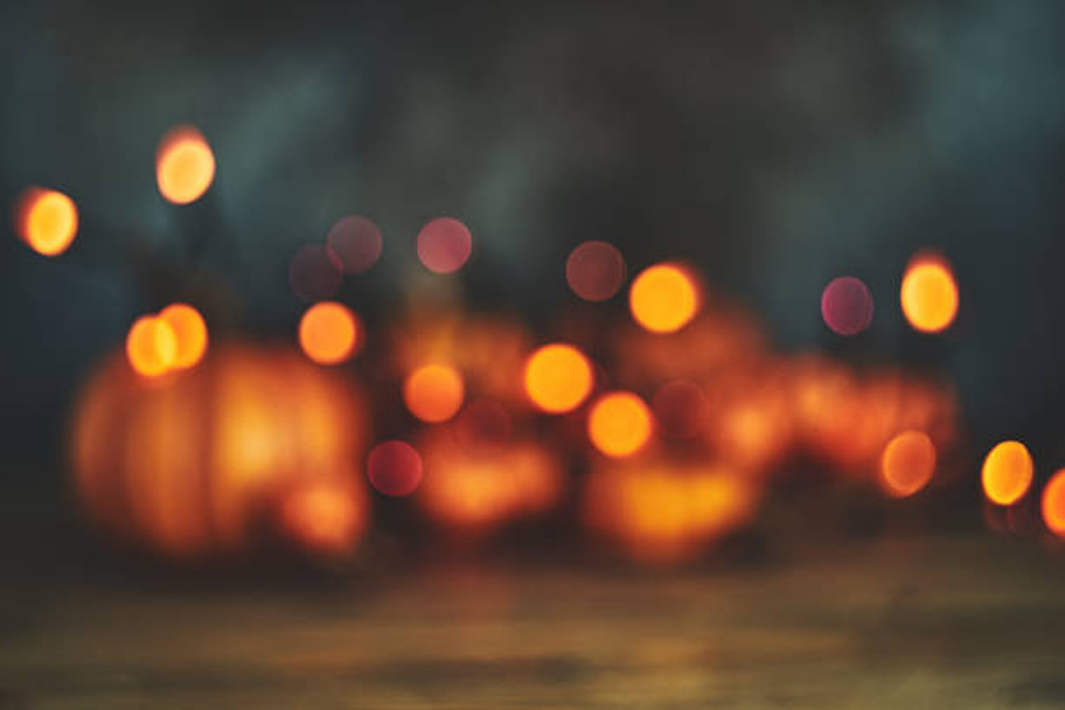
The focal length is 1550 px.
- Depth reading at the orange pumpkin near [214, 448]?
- 1.26 meters
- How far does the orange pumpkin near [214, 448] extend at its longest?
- 0.24 meters
